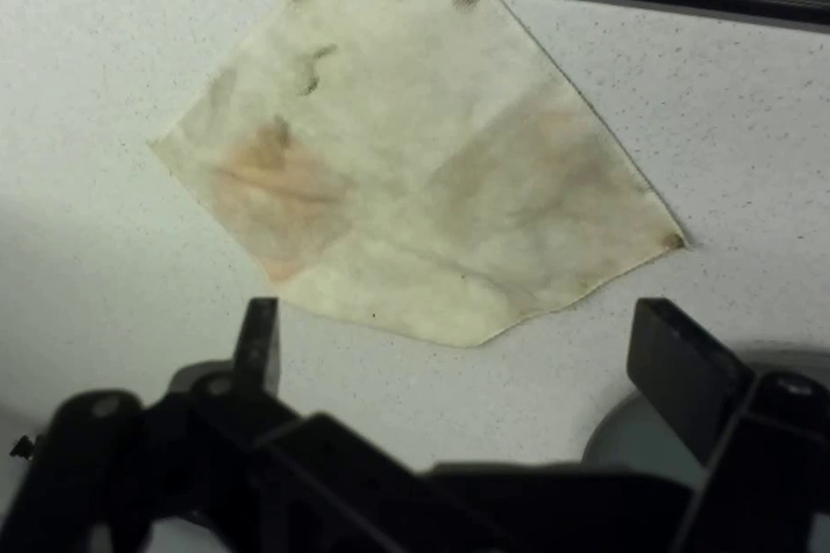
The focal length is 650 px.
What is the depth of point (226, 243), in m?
0.566
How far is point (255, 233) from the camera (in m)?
0.544
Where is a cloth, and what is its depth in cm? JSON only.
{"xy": [412, 127], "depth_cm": 44.5}
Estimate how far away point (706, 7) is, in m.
0.356
